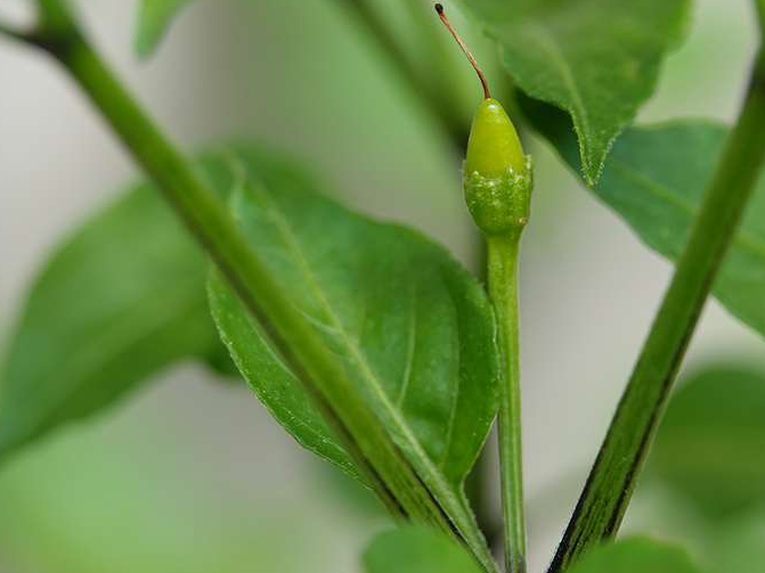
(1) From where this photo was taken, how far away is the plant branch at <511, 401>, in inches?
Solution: 4.1 inches
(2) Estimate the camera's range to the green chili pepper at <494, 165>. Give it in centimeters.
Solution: 10.1 centimeters
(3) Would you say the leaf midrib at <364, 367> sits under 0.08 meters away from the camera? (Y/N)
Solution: N
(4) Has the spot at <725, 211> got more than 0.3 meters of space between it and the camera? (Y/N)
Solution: N
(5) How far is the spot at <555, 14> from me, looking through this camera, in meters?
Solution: 0.115 meters
